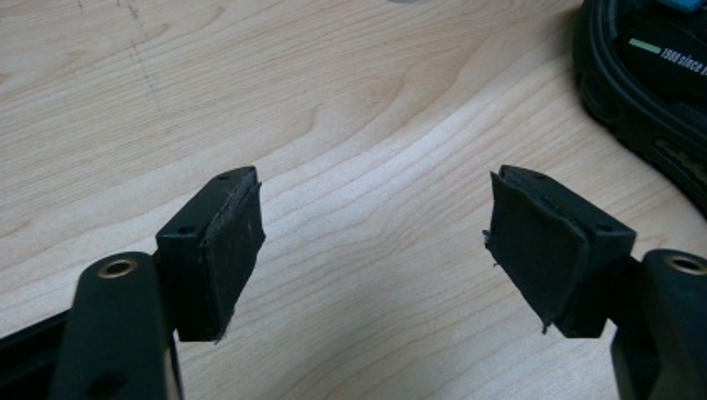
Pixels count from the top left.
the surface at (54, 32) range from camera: 20.4 centimeters
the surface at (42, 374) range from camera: 6.1 centimeters
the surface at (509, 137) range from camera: 17.8 centimeters
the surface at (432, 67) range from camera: 19.9 centimeters
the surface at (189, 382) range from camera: 12.7 centimeters
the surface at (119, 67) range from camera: 19.3 centimeters
